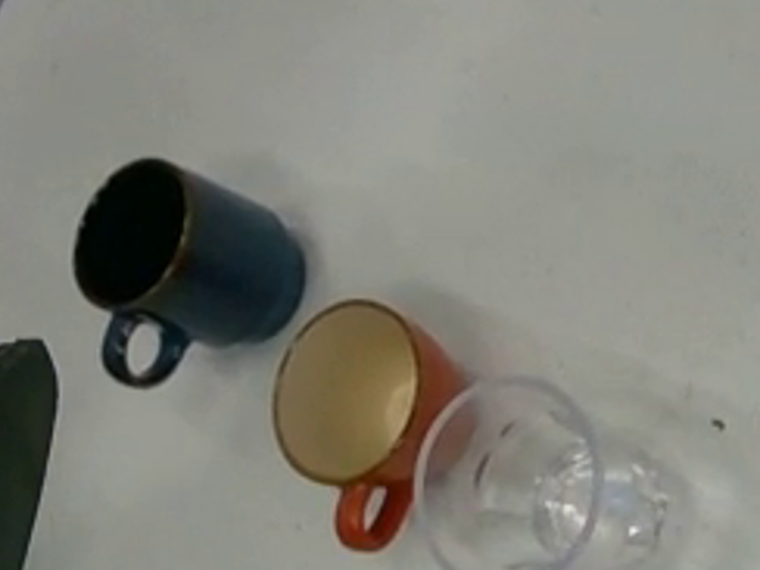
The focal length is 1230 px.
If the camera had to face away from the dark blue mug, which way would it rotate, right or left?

right

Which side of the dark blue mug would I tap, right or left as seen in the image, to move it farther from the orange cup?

right

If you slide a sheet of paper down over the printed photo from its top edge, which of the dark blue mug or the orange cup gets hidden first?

the dark blue mug

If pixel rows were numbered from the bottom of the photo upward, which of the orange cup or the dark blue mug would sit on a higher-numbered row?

the dark blue mug

